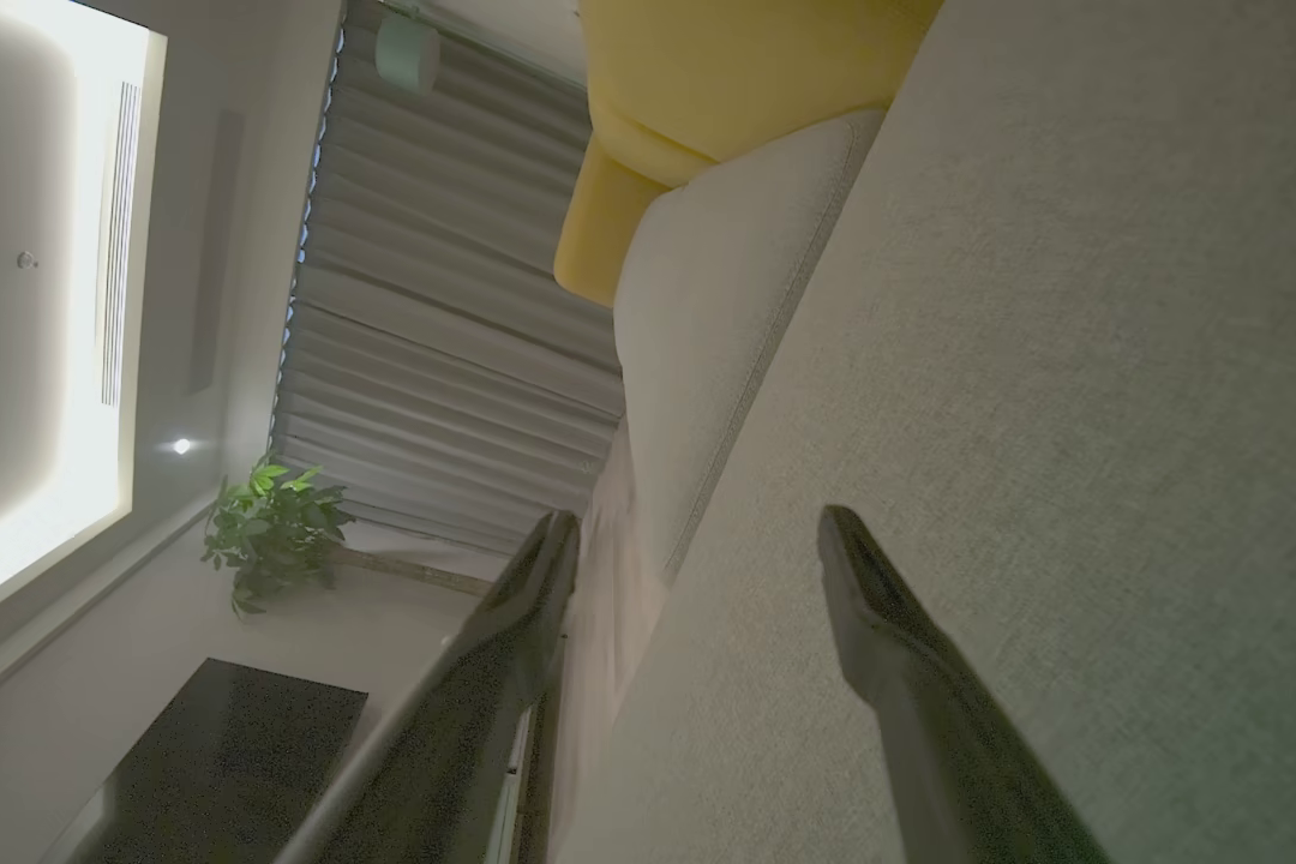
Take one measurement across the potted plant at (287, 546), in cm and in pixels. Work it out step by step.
Real size ≈ 63.4 cm
Endpoints: (247, 481), (311, 584)
Size in pixels = √((311 - 247)² + (584 - 481)²) = 121 px
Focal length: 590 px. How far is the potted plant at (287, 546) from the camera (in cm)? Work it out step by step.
Depth = focal length × real size / size in pixels = 590 × 63.4 / 121 = 309.1 cm
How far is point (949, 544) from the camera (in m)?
0.19
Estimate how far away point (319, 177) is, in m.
3.19
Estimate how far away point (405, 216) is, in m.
3.32
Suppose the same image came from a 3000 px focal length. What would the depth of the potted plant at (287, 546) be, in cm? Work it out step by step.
Depth = focal length × real size / size in pixels = 3000 × 63.4 / 121 = 1571.9 cm
